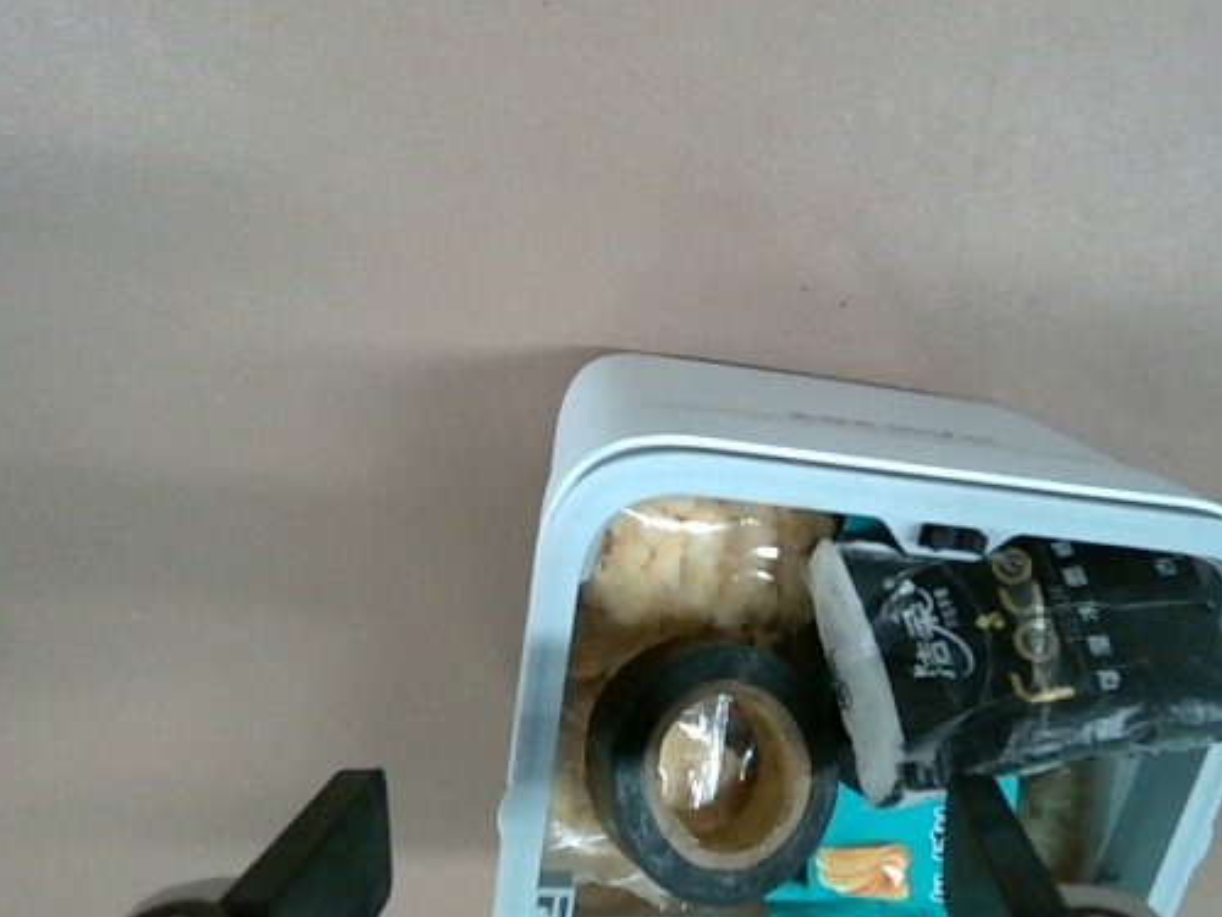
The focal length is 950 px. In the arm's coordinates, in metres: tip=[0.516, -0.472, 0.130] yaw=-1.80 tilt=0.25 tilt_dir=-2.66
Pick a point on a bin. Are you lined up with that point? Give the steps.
Bin: at (905, 456)
Going straight down, the gripper lands at: (659, 795)
Error right in the picture ≈ 0.046 m
Error up in the picture ≈ 0.061 m
Picture right, in the arm's axes = (cos(yaw), sin(yaw)) = (cos(-1.80), sin(-1.80)) = (-0.227, -0.974)
Picture up, in the arm's axes = (-sin(yaw), cos(yaw)) = (0.974, -0.227)
Move = error right × picture right + error up × picture up = 0.046 × (-0.227, -0.974) + 0.061 × (0.974, -0.227) = (0.049, -0.059) m
Goal = tip + move = (0.516, -0.472) + (0.049, -0.059) = (0.565, -0.531) m
Distance to move = √(0.049² + (-0.059)²) = 0.077 m
Lined up (within 0.02 m)? 0.077 ≥ 0.02, so no
